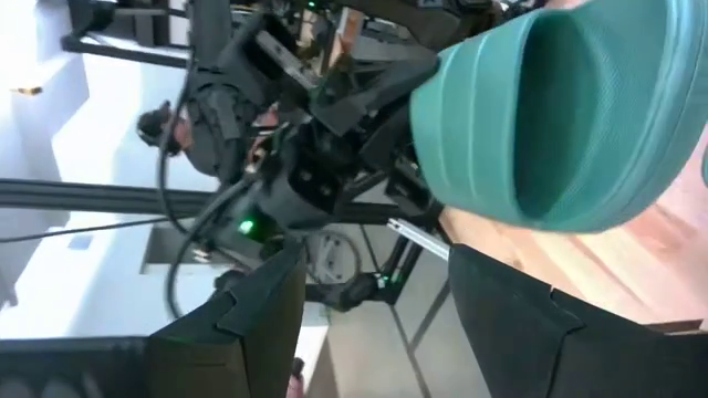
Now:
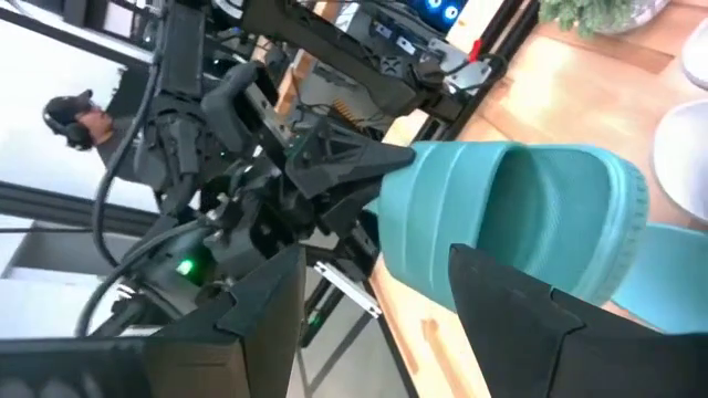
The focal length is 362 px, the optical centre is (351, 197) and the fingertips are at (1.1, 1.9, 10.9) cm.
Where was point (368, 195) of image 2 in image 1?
[401, 118]
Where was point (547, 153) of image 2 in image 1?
[592, 10]
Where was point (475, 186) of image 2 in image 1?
[504, 74]
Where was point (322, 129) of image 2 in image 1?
[344, 64]
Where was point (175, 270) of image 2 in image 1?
[237, 230]
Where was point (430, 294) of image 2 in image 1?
[478, 208]
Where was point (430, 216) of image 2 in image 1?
[463, 122]
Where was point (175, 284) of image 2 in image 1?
[240, 244]
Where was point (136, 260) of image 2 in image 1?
[202, 226]
